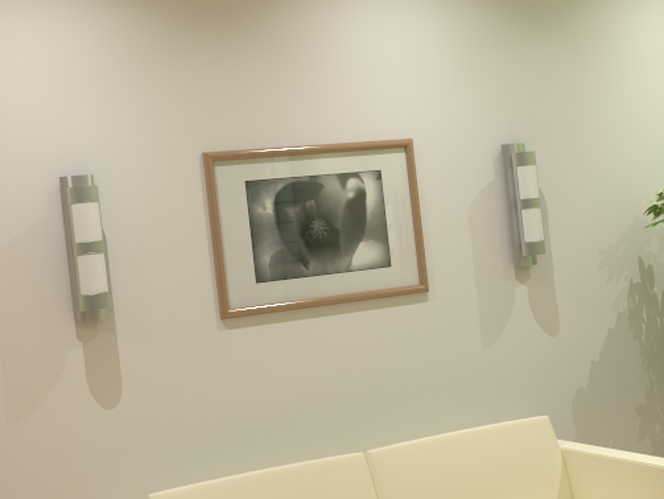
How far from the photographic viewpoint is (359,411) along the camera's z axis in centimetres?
514

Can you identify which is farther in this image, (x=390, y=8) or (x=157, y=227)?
(x=390, y=8)

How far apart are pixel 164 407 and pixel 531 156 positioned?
6.67 ft

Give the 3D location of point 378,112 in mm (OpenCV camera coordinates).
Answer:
(207, -612, 5237)

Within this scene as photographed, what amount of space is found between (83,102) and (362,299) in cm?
146

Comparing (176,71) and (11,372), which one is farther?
(176,71)

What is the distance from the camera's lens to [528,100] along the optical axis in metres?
5.58

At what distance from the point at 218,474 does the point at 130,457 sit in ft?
1.26

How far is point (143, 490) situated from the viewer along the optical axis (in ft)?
15.5

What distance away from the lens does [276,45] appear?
5.04m

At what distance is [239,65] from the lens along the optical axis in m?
4.97

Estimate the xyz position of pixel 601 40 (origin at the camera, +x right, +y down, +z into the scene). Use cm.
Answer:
(134, -104, 578)

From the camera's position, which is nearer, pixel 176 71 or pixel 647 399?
pixel 176 71

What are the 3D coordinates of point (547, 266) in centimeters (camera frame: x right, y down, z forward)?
(103, 8, 559)

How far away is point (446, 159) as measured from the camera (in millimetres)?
5380

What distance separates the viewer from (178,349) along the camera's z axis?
4801mm

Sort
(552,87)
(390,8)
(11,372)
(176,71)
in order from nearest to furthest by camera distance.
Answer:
(11,372) < (176,71) < (390,8) < (552,87)

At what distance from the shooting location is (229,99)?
16.2ft

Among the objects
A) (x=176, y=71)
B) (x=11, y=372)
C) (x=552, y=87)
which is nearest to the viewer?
(x=11, y=372)

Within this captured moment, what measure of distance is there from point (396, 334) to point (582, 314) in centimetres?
103

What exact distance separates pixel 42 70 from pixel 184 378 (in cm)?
135

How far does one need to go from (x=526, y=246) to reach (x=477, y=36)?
1011 mm

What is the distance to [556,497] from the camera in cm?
506
